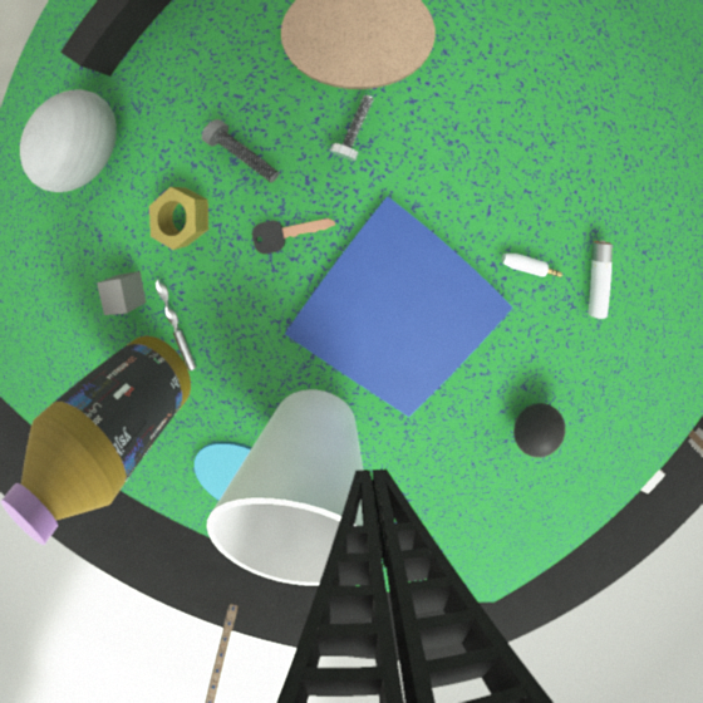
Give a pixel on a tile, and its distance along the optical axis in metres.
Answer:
[398, 310], 0.184 metres

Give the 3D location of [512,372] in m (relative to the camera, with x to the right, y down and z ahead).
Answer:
(0.112, 0.014, 0.204)

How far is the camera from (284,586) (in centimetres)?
191.2

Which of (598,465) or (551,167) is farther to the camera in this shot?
(598,465)

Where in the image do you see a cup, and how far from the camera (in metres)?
[295,475], 0.131 metres

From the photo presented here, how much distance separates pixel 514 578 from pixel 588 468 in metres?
0.231

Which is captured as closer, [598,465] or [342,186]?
[342,186]

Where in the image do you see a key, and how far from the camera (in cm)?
(280, 234), 17.0 cm

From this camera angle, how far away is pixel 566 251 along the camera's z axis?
167 mm

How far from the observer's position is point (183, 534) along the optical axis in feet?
5.527

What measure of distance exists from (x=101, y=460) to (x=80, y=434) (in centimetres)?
1.6

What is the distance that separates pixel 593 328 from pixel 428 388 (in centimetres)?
13.2

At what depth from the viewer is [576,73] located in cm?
11.4

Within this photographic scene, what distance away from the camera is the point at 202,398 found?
22.3cm

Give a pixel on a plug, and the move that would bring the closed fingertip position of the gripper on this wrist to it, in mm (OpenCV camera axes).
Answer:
(529, 265), offset (97, -94, 59)

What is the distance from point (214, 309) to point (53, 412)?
118 mm

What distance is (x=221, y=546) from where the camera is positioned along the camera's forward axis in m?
0.137

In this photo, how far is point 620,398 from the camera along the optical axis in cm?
21.2

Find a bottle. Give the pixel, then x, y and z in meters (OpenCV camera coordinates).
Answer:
(97,434), at (-0.126, 0.042, 0.122)

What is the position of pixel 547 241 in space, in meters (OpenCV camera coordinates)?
(0.121, -0.068, 0.166)

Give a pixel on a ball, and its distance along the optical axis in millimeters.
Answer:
[539, 429], 185 millimeters

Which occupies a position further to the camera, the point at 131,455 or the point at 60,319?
the point at 60,319

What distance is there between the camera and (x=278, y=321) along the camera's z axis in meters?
0.195
